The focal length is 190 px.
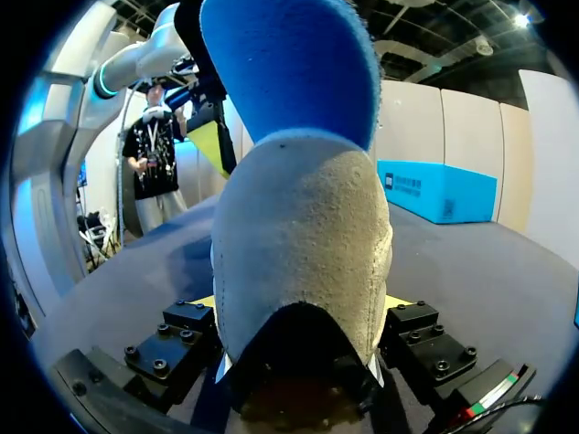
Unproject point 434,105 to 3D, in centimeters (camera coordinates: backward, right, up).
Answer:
(-132.6, 149.2, 119.6)

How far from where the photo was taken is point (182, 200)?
140.9 centimetres

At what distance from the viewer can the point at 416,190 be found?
427 millimetres

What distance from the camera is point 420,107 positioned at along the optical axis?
4.593 ft

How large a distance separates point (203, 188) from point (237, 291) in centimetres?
207.3

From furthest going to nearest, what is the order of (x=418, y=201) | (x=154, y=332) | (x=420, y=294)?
(x=418, y=201) > (x=420, y=294) > (x=154, y=332)

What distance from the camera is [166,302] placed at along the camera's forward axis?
5.79 inches

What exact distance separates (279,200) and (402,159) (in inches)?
80.11

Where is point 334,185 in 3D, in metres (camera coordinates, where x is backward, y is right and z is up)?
(-0.055, 0.013, 0.010)

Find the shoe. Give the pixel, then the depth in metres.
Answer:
[303,227], 0.055 metres

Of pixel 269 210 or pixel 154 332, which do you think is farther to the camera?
pixel 154 332

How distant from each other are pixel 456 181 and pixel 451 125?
6.050 feet

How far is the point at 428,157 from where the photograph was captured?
1.527 metres

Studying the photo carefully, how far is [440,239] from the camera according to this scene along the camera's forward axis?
270 mm

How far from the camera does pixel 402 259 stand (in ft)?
0.724

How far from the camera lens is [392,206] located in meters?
0.525

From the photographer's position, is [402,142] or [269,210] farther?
[402,142]

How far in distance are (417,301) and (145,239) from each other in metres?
0.431
